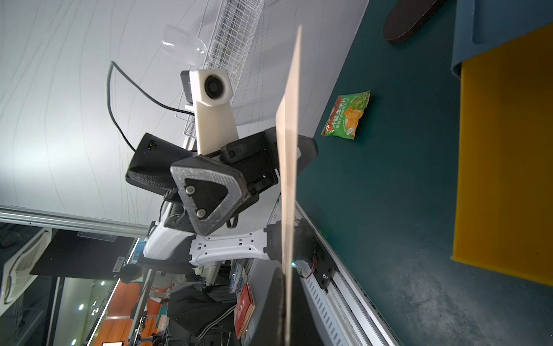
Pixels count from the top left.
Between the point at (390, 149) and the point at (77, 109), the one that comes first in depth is the point at (390, 149).
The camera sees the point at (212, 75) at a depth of 17.2cm.
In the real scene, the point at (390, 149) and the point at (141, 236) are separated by 81.8cm, point to point.
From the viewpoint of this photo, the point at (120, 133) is 55.6cm away.
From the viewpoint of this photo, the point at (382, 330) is 33.9cm away.
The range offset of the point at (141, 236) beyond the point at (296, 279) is 60.0cm.
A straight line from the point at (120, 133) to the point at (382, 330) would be 76.3cm long.
